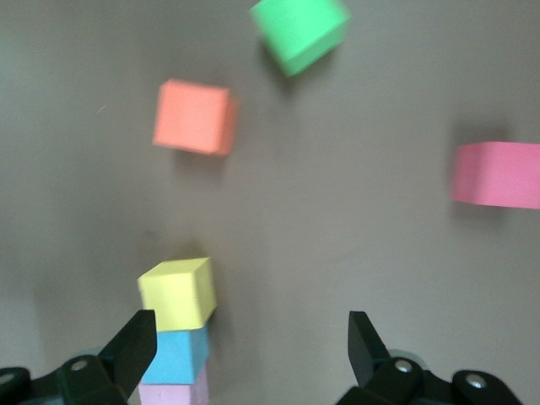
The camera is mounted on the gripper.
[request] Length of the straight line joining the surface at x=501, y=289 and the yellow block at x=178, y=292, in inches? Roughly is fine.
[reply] Straight line: 14 inches.
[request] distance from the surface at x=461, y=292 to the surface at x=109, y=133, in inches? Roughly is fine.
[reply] About 18 inches apart.
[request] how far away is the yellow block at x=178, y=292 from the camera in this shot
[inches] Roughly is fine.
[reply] Around 13 inches.
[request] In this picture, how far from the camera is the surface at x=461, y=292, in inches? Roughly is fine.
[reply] The camera is 15 inches from the surface at x=461, y=292.
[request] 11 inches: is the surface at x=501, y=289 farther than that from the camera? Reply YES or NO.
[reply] YES
